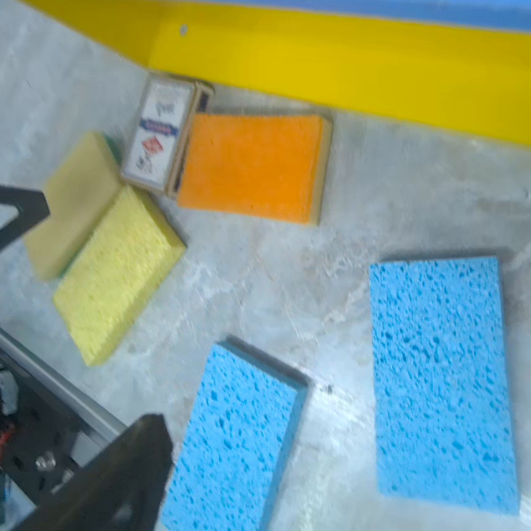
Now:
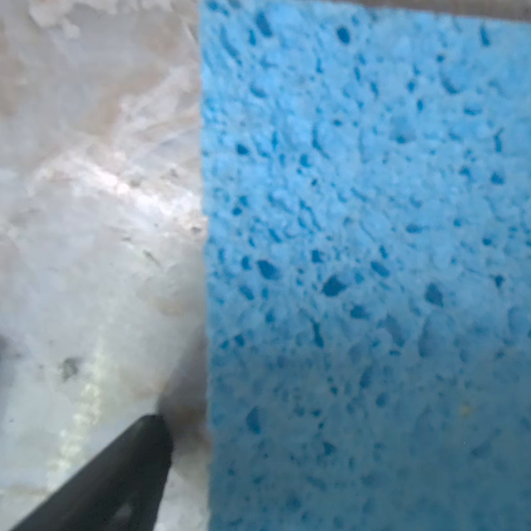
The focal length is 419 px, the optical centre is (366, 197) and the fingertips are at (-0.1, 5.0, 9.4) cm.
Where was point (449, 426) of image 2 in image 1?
[449, 389]
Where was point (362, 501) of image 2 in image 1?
[425, 425]
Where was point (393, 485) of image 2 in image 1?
[435, 418]
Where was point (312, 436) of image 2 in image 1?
[406, 396]
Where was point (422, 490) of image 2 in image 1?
[446, 420]
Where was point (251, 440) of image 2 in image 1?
[386, 399]
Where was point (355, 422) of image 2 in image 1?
[418, 390]
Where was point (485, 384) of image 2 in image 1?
[457, 371]
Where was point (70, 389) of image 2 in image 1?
[329, 398]
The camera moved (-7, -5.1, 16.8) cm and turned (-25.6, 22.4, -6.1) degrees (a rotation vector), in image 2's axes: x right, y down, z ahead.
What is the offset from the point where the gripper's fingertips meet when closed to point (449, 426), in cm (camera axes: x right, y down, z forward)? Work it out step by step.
Same point in image 1: (449, 389)
Lens distortion: small
With the camera's turn undone = (449, 389) rotated by (25.6, -22.4, 6.1) degrees = (271, 187)
Parallax in y = 187 - 426 = -239 px
Pixels from centre = 187 - 197 = -10 px
Depth = (focal length * move down - pixels from centre * move ahead) / parallax = (419 * (-5.1) - (-10) * 16.8) / (-239) = (-2136.9 - (-168)) / (-239) = -1968.9 / (-239) = 8.2 cm
Right of the camera ≈ 1.7 cm
Down from the camera ≈ 4.2 cm
Offset = (right, down, depth) - fingertips = (1.7, 4.2, 8.2) - (-0.1, 5.0, 9.4) = (1.8, -0.8, -1.2) cm
Between the fingers? maybe
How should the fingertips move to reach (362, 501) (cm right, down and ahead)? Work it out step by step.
Same point in image 1: (425, 425)
Lens distortion: small
With the camera's turn undone = (425, 425) rotated by (25.6, -22.4, 6.1) degrees = (246, 216)
Parallax in y = 216 - 501 = -285 px
Pixels from centre = 216 - 197 = 19 px
Depth = (focal length * move down - pixels from centre * move ahead) / parallax = (419 * (-5.1) - 19 * 16.8) / (-285) = (-2136.9 - 319.2) / (-285) = -2456.1 / (-285) = 8.6 cm
Right of the camera ≈ -0.1 cm
Down from the camera ≈ 5.9 cm
Offset = (right, down, depth) - fingertips = (-0.1, 5.9, 8.6) - (-0.1, 5.0, 9.4) = (0.0, 0.9, -0.8) cm
Between the fingers? yes
